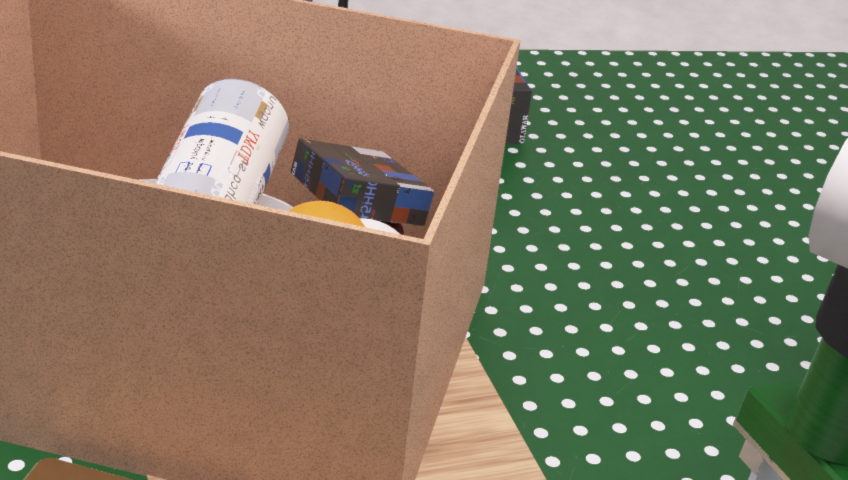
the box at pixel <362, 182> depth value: 33.6 in
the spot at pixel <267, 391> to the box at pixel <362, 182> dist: 7.1 in
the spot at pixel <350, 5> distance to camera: 142.6 in
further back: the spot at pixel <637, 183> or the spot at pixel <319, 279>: The spot at pixel <637, 183>
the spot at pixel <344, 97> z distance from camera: 38.0 in
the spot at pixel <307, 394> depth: 28.9 in
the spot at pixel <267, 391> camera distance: 29.2 in
